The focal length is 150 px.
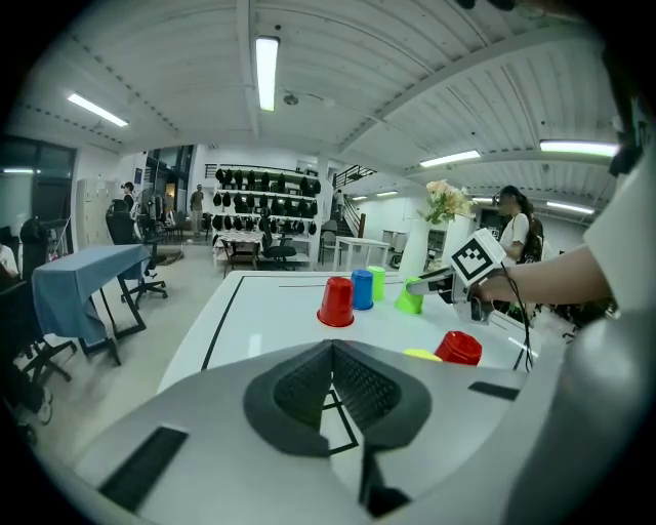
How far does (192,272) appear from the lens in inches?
85.85

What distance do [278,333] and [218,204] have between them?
3091mm

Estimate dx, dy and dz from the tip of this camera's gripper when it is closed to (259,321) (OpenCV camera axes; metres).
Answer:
(-0.130, 0.049, 0.143)

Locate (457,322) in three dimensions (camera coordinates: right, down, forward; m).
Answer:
(0.316, 0.143, 0.300)

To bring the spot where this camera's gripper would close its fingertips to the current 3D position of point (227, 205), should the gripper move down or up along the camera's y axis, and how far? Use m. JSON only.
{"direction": "up", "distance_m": 1.126}

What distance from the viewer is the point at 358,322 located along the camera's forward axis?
0.288 m

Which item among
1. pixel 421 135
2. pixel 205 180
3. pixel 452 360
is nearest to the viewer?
pixel 452 360

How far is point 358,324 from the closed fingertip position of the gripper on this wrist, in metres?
0.190

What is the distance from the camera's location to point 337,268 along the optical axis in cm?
345.3

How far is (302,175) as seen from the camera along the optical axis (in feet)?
8.795

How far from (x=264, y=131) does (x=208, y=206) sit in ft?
7.600

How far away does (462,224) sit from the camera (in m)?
3.704

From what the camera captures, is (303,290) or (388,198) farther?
(388,198)

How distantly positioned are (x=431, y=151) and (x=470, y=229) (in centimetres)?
318.6

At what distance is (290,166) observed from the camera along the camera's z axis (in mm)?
3735

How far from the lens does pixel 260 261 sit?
299.3 centimetres

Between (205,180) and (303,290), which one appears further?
(205,180)

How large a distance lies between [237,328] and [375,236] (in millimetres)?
5206

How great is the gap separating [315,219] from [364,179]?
8.732 feet

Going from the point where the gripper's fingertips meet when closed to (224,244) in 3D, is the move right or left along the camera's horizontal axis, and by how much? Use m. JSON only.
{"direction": "left", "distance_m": 1.524}

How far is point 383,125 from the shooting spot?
2137 mm

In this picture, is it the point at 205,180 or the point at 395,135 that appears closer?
the point at 395,135

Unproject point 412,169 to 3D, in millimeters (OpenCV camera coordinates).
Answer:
(2320, -2608, 3560)

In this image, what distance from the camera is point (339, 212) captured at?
492.2cm

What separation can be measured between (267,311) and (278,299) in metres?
0.052

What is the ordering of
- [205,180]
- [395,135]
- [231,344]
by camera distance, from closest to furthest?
1. [231,344]
2. [395,135]
3. [205,180]

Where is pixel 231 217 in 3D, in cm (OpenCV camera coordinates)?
(-183.3, -87.5, 257.3)
